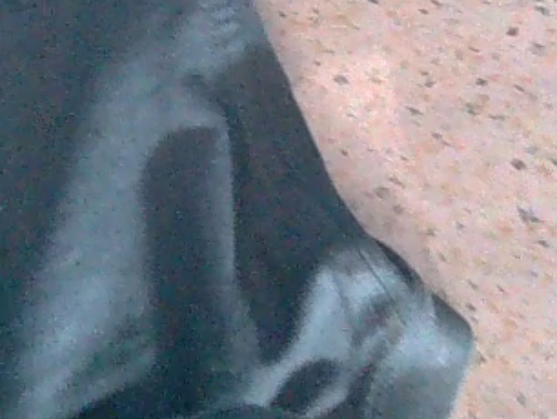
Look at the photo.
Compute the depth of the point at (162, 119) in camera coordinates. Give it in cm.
20 centimetres

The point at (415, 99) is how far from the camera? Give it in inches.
8 inches

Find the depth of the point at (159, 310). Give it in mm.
197 millimetres

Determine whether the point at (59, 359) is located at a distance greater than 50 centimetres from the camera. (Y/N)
N

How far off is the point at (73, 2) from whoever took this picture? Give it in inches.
8 inches

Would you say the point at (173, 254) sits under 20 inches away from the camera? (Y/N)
Y

